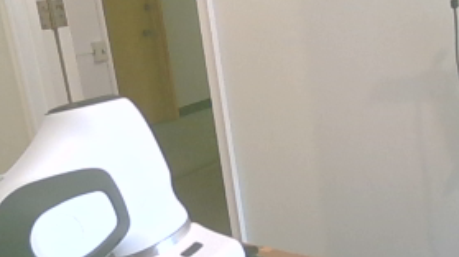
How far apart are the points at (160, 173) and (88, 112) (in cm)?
7.9
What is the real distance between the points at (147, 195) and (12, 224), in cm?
11.5
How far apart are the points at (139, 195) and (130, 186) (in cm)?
1.0
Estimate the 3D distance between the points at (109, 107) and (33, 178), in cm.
8.5
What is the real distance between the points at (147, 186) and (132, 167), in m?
0.021
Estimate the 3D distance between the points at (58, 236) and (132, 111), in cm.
12.4
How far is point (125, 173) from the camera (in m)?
0.531
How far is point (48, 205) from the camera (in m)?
0.471
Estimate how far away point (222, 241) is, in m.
0.564
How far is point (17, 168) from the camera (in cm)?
50.9
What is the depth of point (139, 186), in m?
0.537
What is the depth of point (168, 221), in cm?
55.7
